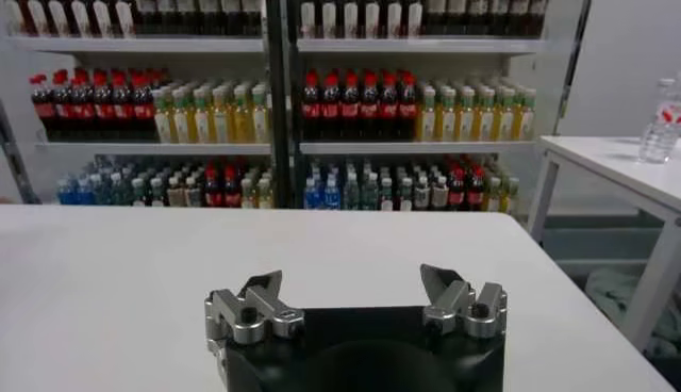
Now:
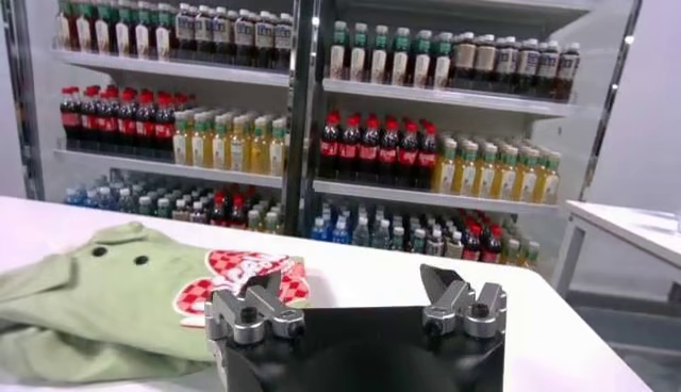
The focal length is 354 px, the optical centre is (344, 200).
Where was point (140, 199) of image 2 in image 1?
[133, 182]
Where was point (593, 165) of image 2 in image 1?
[566, 96]
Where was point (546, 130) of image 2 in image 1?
[521, 65]
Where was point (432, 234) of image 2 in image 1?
[419, 181]
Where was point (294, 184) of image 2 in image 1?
[281, 149]
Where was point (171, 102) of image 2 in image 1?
[145, 80]
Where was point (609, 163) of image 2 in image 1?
[583, 91]
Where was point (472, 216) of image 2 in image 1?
[455, 159]
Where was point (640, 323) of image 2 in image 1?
[613, 238]
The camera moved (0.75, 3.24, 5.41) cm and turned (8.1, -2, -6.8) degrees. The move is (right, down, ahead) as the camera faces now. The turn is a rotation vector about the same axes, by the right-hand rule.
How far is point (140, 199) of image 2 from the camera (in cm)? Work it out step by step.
Same point in image 1: (133, 182)
Lens distortion: small
Corrected for the turn = (133, 182) rotated by (-8.1, 2, 6.8) degrees = (150, 208)
Disparity in x = 150 - 140 = 10 px
Pixels from centre = 150 - 344 = -194 px
Depth = (focal length × move right - pixels from centre × move ahead) / disparity = (354 × 0.75 - (-194) × 5.41) / 10 = (265.5 - (-1049.54)) / 10 = 1315.04 / 10 = 131.5 cm
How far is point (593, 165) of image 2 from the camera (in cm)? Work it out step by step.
Same point in image 1: (566, 96)
Lens distortion: small
Corrected for the turn = (566, 96) rotated by (-8.1, 2, 6.8) degrees = (585, 174)
Disparity in y = 174 - 165 = 9 px, too small to triangulate
Depth by eye ≈ 112.5 cm
